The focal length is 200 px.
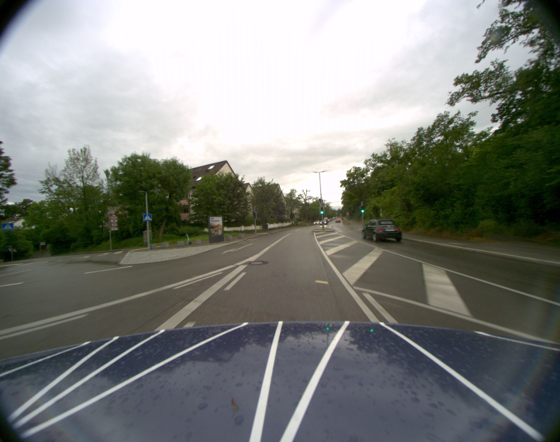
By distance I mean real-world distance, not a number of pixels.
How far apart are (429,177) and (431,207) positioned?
2.69 meters

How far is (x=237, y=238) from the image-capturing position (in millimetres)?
22611

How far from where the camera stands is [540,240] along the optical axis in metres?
10.9

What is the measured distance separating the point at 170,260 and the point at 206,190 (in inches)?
766

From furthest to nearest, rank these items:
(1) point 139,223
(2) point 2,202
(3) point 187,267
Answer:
(1) point 139,223 > (2) point 2,202 > (3) point 187,267

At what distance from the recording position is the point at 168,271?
25.0ft

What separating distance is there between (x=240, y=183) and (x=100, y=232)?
24.5m

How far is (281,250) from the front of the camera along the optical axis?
1088 cm

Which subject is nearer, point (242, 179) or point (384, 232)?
point (384, 232)

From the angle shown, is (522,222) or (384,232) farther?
(522,222)

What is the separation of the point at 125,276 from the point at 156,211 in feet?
58.3

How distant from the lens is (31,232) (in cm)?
5468

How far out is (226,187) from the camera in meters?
27.9

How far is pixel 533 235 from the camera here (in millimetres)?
11594

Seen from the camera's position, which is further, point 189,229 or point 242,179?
point 242,179

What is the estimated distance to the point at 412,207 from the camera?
62.8 feet

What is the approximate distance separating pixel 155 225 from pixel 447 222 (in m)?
28.3

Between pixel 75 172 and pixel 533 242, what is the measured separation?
178ft

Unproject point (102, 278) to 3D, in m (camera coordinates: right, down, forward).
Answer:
(-6.61, 2.03, 7.29)

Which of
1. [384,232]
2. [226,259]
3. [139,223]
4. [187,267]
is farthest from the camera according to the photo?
[139,223]

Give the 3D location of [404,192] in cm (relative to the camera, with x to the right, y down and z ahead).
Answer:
(1070, -270, 1711)

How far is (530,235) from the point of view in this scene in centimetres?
1175

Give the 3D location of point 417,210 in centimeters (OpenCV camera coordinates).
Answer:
(1240, -113, 1784)
